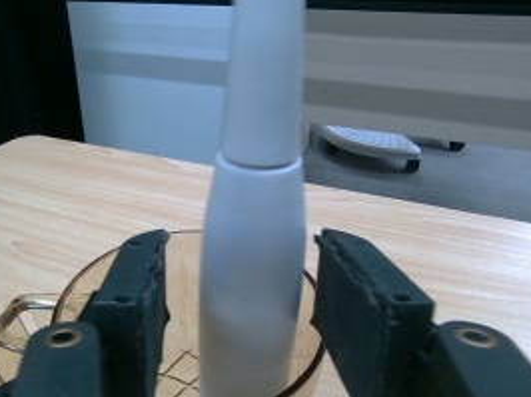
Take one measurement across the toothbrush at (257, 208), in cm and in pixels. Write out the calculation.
Physical span ~ 1.9 cm
Opposite edges: (208, 205), (304, 211)
Span in pixels = sqrt((304 - 208)**2 + (211 - 205)**2) = 96 px
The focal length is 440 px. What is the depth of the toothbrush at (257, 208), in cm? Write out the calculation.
Distance from the camera = focal length * physical span / span in pixels = 440 * 1.9 / 96 = 8.7 cm
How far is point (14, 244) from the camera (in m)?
0.33
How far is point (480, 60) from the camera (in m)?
1.03
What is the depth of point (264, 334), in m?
0.10
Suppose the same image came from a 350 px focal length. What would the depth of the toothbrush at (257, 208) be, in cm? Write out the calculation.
Distance from the camera = focal length * physical span / span in pixels = 350 * 1.9 / 96 = 6.9 cm
